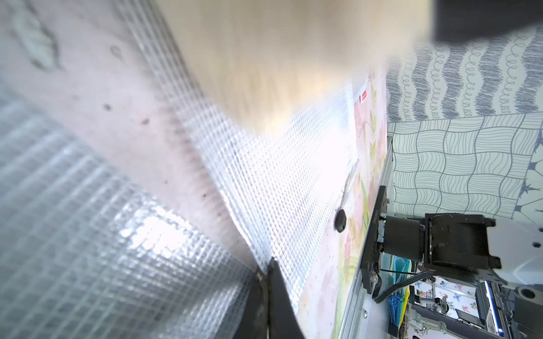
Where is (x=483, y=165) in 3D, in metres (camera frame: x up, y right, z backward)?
(0.001, 0.511, -0.450)

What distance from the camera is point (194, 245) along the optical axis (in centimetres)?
6.3

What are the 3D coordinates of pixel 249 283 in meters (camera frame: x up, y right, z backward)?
(-0.050, -0.009, -0.087)

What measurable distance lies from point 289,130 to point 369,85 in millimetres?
240

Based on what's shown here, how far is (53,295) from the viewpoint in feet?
0.131

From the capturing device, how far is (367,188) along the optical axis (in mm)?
288

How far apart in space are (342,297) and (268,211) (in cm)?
17.8

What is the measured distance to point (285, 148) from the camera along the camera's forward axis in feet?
0.333

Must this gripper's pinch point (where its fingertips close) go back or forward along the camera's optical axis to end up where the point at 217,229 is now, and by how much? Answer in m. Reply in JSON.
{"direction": "back", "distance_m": 0.025}

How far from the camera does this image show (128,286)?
0.049 m

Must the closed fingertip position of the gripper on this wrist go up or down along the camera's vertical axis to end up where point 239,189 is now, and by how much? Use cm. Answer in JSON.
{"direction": "up", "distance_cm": 4.1}

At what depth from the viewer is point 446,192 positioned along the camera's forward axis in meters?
0.517

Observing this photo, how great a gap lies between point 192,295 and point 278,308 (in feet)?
0.098

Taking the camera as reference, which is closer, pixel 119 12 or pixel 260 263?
pixel 119 12

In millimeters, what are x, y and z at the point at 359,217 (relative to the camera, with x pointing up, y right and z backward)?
(-65, 121, -252)

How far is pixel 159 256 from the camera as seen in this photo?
54 millimetres

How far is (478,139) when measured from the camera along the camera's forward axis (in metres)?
0.438

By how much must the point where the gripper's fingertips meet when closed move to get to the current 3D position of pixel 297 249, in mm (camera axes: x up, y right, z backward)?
(1, 18, -24)

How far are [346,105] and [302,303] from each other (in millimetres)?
162

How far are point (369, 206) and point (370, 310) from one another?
17.4 centimetres

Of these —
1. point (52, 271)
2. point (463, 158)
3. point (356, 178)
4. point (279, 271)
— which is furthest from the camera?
point (463, 158)

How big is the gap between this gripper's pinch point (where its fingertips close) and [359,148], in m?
0.193

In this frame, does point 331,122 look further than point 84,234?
Yes

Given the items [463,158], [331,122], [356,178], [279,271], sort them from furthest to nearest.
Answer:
[463,158] → [356,178] → [331,122] → [279,271]

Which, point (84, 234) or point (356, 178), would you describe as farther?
point (356, 178)

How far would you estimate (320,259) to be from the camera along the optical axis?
153 millimetres

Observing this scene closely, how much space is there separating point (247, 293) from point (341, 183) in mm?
131
